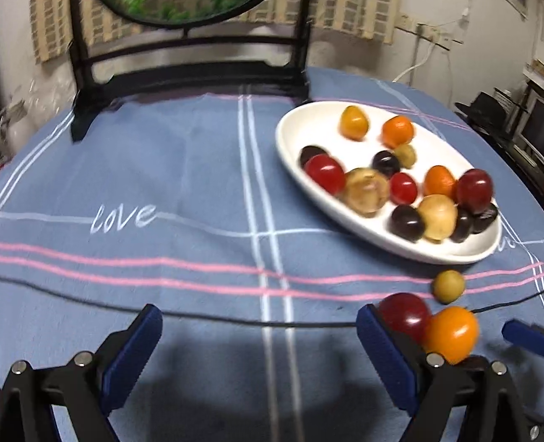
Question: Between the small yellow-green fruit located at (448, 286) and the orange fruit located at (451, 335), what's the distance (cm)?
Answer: 4.8 centimetres

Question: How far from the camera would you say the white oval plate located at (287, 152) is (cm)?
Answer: 20.5 centimetres

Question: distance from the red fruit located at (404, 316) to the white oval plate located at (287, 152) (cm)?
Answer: 14.9 centimetres

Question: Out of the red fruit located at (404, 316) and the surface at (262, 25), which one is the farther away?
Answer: The surface at (262, 25)

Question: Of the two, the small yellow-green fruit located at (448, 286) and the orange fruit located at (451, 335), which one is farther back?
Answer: The small yellow-green fruit

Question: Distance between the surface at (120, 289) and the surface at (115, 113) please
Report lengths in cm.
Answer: 31.3 centimetres

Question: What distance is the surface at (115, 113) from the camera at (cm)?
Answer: 32.1 centimetres

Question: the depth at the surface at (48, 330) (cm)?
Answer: 11.0 centimetres

